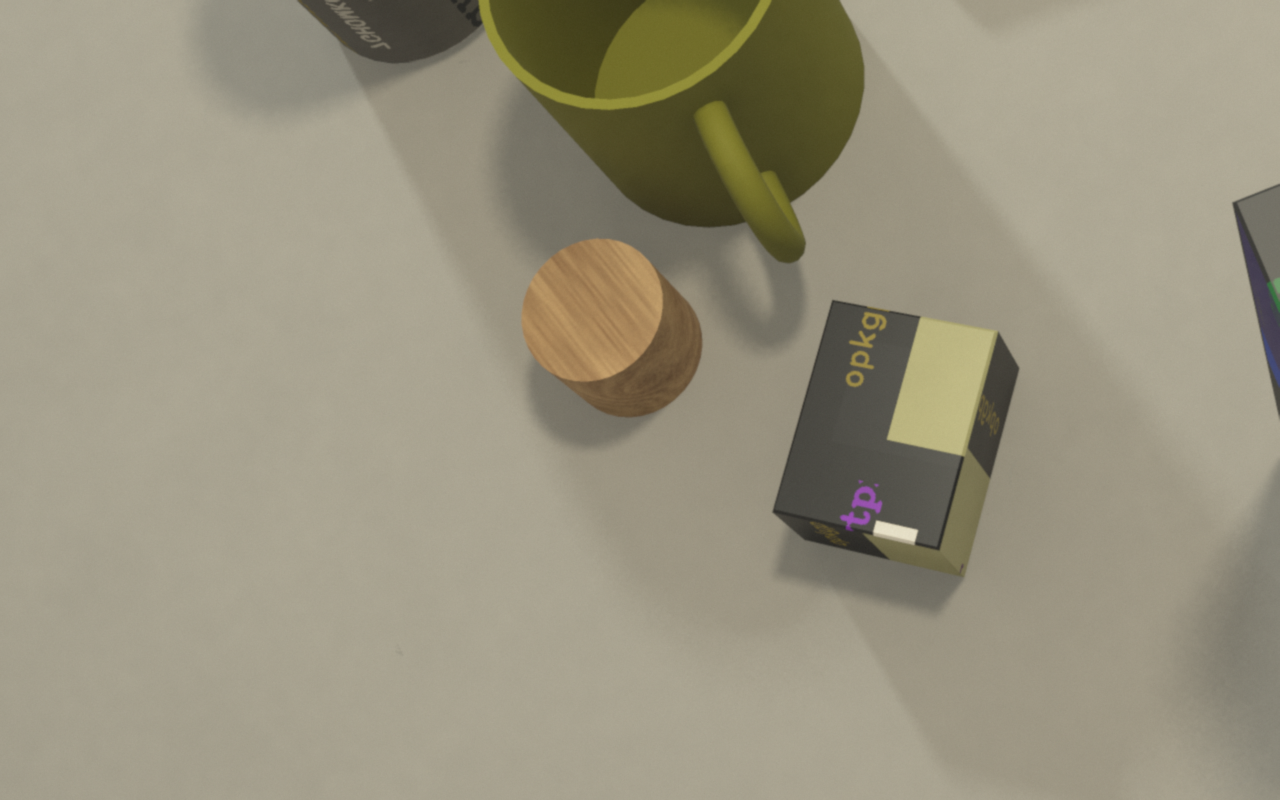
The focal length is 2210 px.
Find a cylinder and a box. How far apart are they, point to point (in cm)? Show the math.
Cylinder: pixel (612, 328), depth ≈ 63.6 cm
Box: pixel (898, 437), depth ≈ 60.1 cm
Difference across the image ≈ 8.4 cm
Depth difference = 63.6 - 60.1 = 3.5 cm
Distance = sqrt(difference across the image^2 + depth difference^2) = sqrt(8.4^2 + 3.5^2) = 9.1 cm
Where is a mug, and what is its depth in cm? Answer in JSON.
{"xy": [675, 129], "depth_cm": 60.8}
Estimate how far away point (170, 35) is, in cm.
76.5
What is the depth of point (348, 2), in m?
0.684
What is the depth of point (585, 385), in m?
0.638
